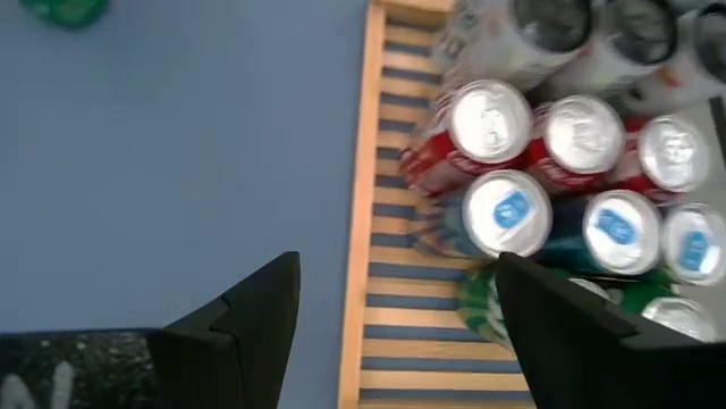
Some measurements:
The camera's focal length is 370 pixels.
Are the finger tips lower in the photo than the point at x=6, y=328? no
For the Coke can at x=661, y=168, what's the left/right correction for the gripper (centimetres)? right 19 centimetres
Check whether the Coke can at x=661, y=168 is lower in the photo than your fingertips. no
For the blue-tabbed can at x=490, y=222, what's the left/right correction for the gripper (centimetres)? right 6 centimetres
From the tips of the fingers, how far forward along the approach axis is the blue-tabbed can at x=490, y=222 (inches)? 4 inches
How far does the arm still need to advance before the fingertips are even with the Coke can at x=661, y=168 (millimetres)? 142 millimetres
